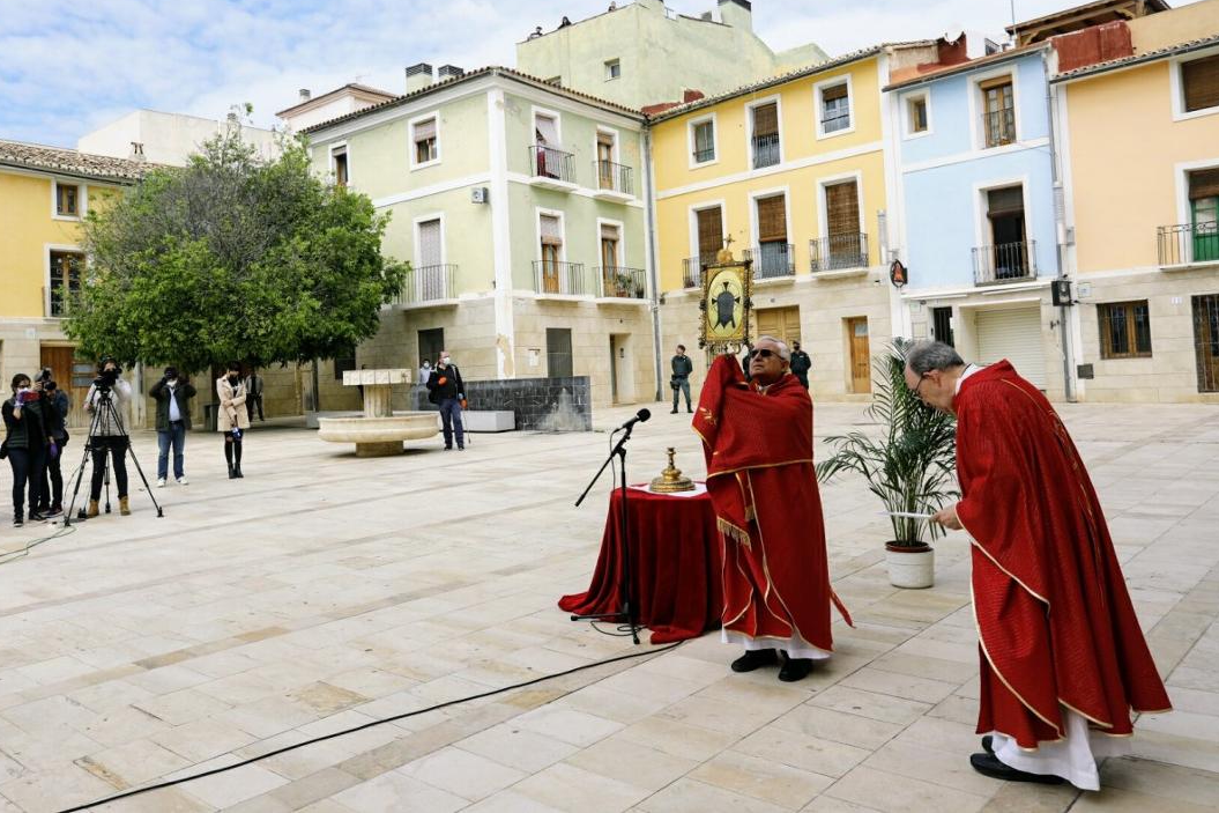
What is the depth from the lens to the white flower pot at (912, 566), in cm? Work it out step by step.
Edges: (884, 563), (934, 563)
Real size parallel to the image plane ~ 29.7 cm
Apparent size = 934 - 884 = 50 px
Focal length ~ 940 px
Depth = focal length * real size / apparent size = 940 * 29.7 / 50 = 558.4 cm
